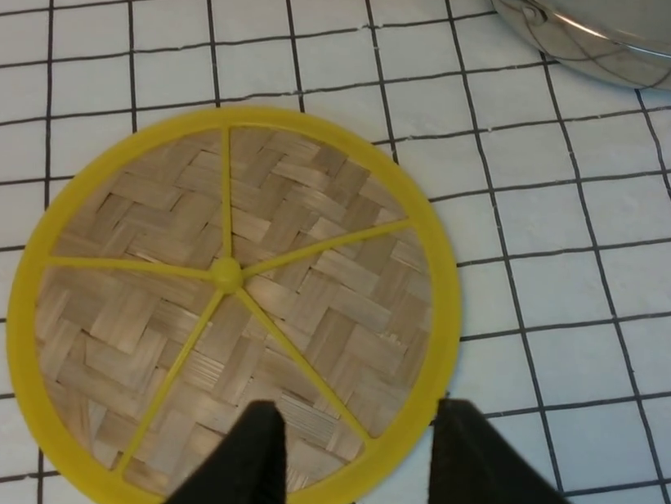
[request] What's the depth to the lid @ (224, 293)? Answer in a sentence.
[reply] The lid @ (224, 293) has a depth from the camera of 0.338 m.
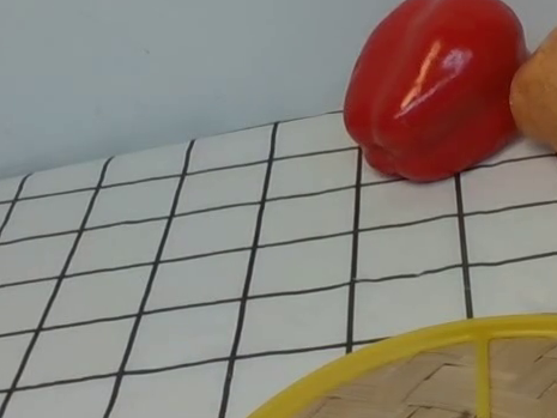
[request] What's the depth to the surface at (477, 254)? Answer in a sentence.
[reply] The surface at (477, 254) has a depth from the camera of 0.444 m.
